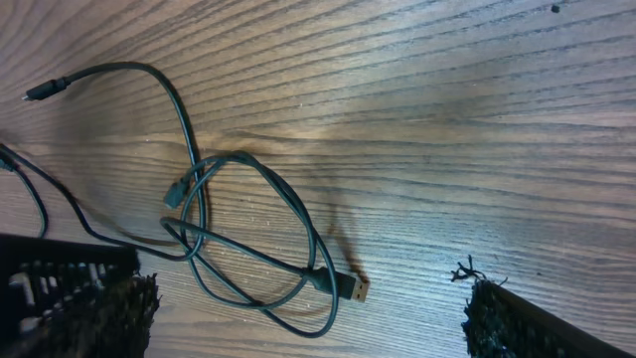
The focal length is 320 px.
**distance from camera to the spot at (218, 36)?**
198 millimeters

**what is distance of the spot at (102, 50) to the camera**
237 millimeters

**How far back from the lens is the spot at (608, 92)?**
137 millimeters

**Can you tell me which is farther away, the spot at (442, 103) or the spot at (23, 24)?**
the spot at (23, 24)

